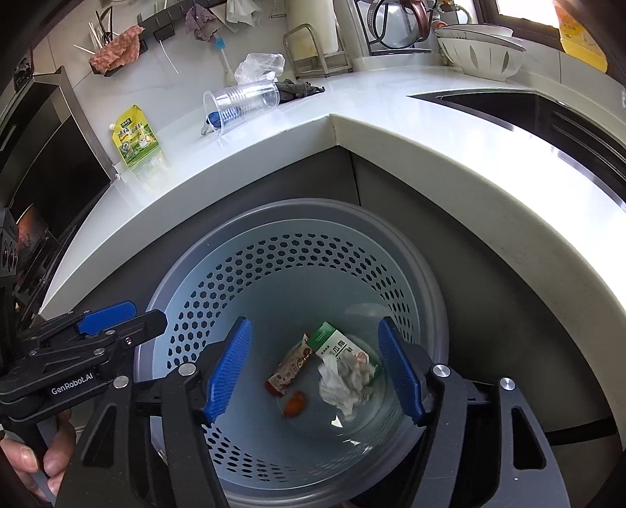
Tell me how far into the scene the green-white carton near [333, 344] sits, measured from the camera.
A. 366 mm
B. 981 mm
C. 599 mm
A
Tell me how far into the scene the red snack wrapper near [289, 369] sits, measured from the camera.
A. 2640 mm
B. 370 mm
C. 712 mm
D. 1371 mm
B
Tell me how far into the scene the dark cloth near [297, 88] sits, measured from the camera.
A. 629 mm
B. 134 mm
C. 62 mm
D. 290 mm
D
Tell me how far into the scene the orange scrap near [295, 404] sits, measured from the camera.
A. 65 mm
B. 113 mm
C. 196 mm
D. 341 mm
D
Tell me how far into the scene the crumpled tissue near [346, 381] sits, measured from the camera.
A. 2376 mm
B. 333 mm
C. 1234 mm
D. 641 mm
B
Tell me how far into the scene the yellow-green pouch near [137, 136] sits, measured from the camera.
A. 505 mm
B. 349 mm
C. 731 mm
A
